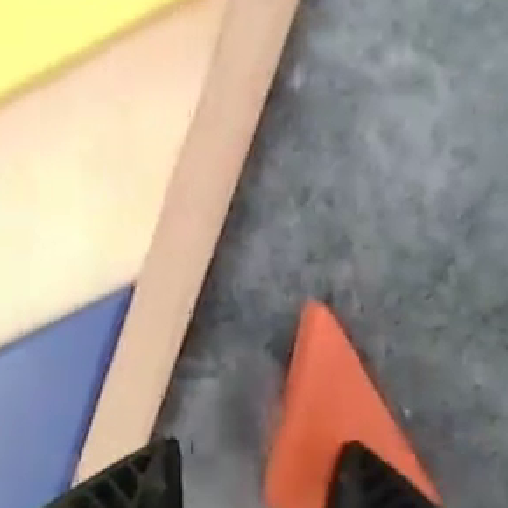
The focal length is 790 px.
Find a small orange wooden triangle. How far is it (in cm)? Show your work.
Location: (328, 421)
Opposite edges: (262, 497), (396, 419)
Size in pixels = √((396 − 262)² + (497 − 419)²) = 155 px
Real size ≈ 2.6 cm
Depth = focal length × real size / size in pixels = 790 × 2.6 / 155 = 13.3 cm
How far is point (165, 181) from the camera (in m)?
0.133
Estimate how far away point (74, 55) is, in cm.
12.5
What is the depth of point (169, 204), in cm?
12.8
